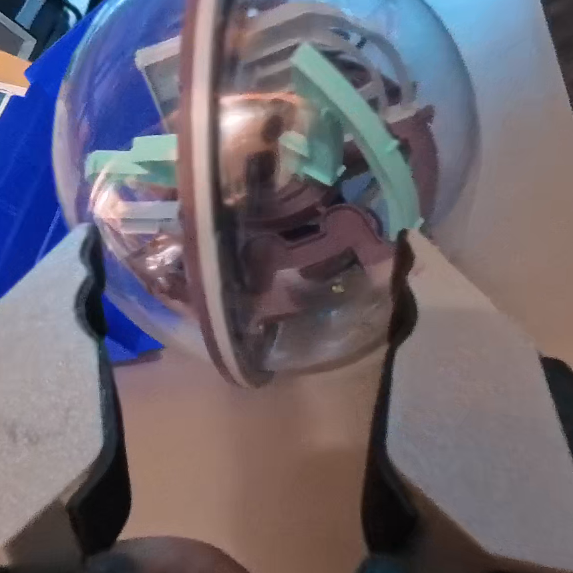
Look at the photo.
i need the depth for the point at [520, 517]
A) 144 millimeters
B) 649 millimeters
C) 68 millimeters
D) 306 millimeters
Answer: C
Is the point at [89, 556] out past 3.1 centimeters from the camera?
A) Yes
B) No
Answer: A
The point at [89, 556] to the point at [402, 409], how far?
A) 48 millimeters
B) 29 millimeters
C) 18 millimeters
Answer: A
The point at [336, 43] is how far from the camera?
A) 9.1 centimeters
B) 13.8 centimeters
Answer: B
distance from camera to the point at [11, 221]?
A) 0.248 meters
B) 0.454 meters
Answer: B
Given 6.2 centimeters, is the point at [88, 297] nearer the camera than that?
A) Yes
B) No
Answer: B
